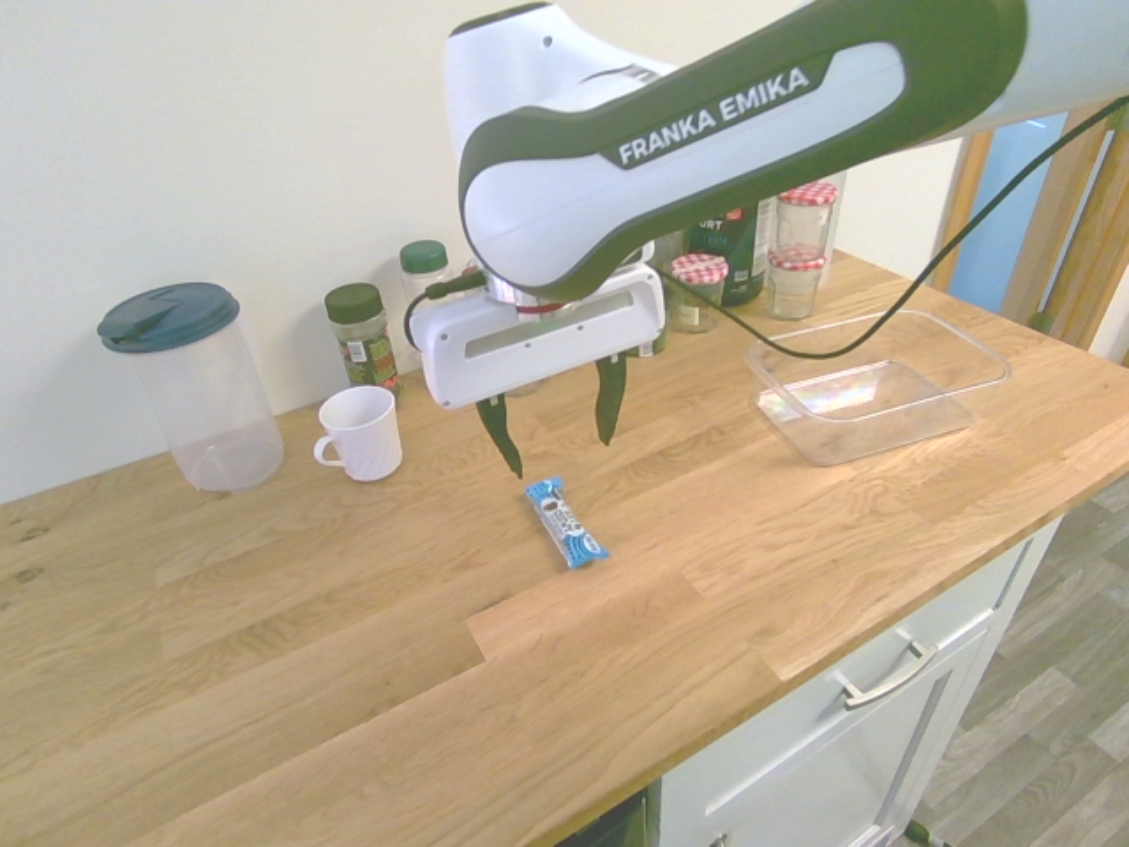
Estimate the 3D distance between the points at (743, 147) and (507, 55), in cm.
19.0
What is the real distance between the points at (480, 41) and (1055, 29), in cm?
28.6
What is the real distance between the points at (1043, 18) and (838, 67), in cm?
6.6
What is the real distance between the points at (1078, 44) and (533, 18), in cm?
27.2
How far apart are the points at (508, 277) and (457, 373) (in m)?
0.170
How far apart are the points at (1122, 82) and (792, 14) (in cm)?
12.2
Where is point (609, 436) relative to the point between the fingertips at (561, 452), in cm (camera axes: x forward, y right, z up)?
-0.2, 4.3, 1.5
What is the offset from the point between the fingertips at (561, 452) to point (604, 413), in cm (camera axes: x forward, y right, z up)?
-1.9, 3.8, 3.5
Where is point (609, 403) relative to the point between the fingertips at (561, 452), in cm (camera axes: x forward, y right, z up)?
-2.3, 4.2, 4.4
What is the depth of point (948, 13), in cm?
23.2
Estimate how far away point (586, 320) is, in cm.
54.4
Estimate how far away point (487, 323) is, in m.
0.510
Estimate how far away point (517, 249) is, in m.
0.346
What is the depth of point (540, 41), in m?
0.399
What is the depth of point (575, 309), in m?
0.538
